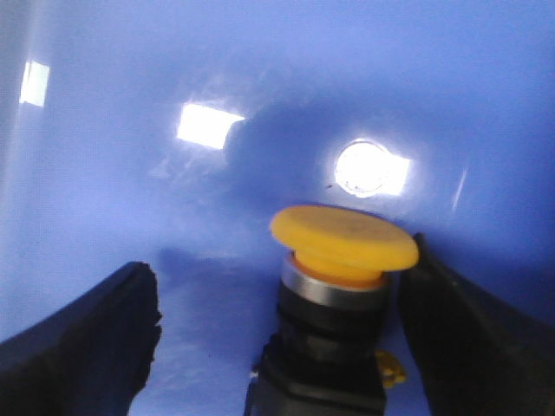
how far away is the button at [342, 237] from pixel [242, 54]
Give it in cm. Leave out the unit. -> 6.4
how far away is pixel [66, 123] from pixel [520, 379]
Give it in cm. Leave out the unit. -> 13.2
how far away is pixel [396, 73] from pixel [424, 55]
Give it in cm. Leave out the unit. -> 0.9
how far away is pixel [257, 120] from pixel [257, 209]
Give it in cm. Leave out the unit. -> 2.7
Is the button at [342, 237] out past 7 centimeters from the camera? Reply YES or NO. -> YES.
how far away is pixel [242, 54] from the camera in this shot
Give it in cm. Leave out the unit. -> 12.8
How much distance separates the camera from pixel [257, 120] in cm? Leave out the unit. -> 12.9
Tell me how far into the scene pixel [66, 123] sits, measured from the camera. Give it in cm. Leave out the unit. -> 13.2
